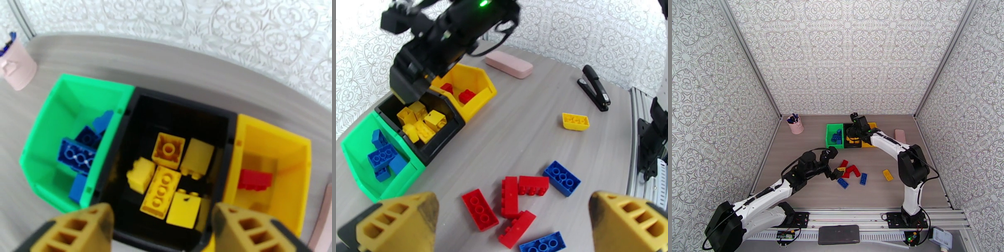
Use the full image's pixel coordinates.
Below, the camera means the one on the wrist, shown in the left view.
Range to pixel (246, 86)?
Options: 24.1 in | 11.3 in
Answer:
11.3 in
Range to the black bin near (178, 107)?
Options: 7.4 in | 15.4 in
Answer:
7.4 in
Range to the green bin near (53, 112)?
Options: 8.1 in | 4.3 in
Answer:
8.1 in
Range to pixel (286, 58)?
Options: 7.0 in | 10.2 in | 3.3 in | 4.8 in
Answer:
10.2 in
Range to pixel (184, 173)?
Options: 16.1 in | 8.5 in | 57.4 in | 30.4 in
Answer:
8.5 in
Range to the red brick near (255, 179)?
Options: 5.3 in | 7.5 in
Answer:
7.5 in
